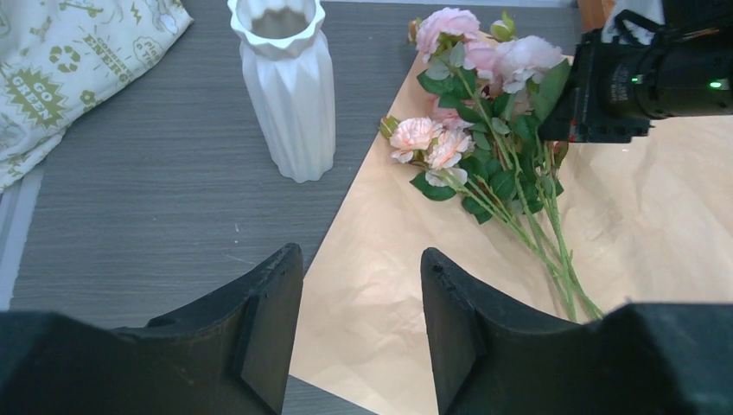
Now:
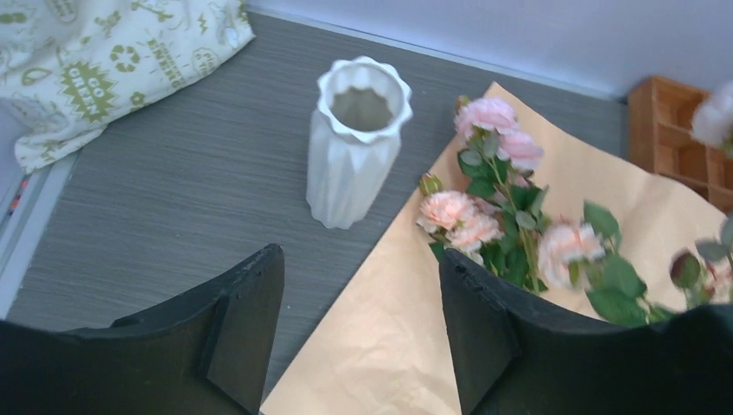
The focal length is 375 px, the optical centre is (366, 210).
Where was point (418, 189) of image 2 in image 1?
[380, 132]
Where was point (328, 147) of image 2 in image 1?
[258, 73]
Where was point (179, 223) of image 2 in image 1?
[153, 207]
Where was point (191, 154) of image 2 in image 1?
[153, 141]
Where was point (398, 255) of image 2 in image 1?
[373, 194]
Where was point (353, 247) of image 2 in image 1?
[327, 196]
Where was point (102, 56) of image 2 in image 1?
[42, 60]
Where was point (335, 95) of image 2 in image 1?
[252, 20]
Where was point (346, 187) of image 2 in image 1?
[291, 117]
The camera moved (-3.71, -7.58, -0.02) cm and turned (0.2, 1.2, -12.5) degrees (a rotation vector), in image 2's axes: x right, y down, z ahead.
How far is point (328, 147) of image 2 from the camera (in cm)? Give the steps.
In image 1: (258, 73)
Lens distortion: small
Without the rotation = (258, 73) rotated by (-0.2, -1.2, 12.5) degrees = (282, 53)
Parallax in y = 53 - 147 = -94 px
Pixels from centre = 53 - 210 = -157 px
Depth = (focal length × move down - pixels from centre × move ahead) / parallax = (375 × (-7.58) - (-157) × (-0.02)) / (-94) = (-2842.5 - 3.14) / (-94) = -2845.64 / (-94) = 30.3 cm
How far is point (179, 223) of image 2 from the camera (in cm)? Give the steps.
In image 1: (153, 207)
Lens distortion: small
Without the rotation = (153, 207) rotated by (-0.2, -1.2, 12.5) degrees = (148, 161)
Parallax in y = 161 - 223 = -62 px
Pixels from centre = 161 - 210 = -49 px
Depth = (focal length × move down - pixels from centre × move ahead) / parallax = (375 × (-7.58) - (-49) × (-0.02)) / (-62) = (-2842.5 - 0.98) / (-62) = -2843.48 / (-62) = 45.9 cm
